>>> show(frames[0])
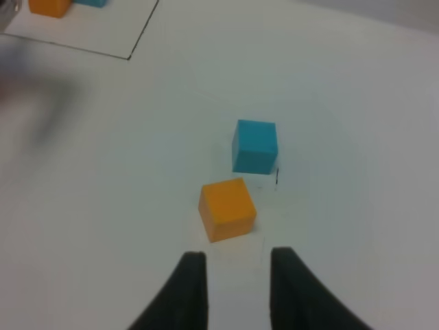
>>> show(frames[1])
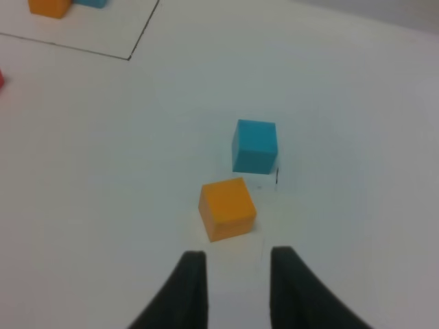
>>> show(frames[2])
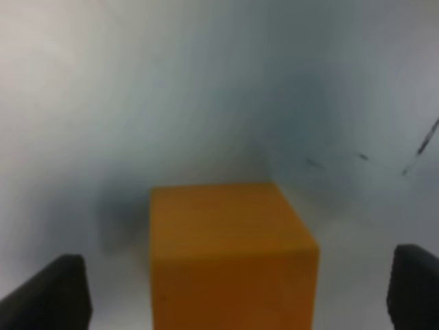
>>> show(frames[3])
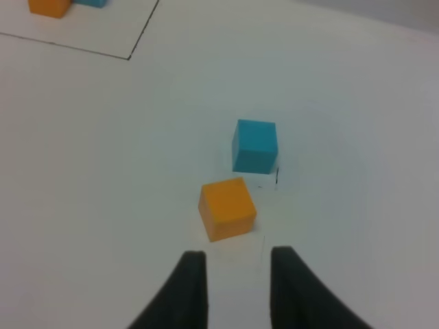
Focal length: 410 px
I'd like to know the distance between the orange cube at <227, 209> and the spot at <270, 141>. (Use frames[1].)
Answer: 95 millimetres
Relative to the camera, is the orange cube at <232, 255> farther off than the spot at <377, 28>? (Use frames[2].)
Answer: no
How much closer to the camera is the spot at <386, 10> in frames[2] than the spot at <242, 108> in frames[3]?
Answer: 383 millimetres
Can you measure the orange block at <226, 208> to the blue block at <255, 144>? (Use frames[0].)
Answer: 82 millimetres
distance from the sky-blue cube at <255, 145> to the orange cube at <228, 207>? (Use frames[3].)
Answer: 80 millimetres
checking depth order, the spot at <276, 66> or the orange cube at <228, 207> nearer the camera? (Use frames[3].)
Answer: the orange cube at <228, 207>
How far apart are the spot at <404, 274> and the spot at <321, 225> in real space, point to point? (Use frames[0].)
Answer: 318 millimetres
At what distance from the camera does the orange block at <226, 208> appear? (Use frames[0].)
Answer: 368 millimetres
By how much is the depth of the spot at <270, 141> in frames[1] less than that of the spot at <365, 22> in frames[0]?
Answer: 237 millimetres
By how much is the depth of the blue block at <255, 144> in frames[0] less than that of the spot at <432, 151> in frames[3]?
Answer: 90 millimetres
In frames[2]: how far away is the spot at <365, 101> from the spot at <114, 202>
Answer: 83 millimetres
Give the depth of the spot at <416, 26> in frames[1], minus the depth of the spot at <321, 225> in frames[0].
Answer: 252 millimetres
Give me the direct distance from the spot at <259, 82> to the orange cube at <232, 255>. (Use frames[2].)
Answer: 54 millimetres
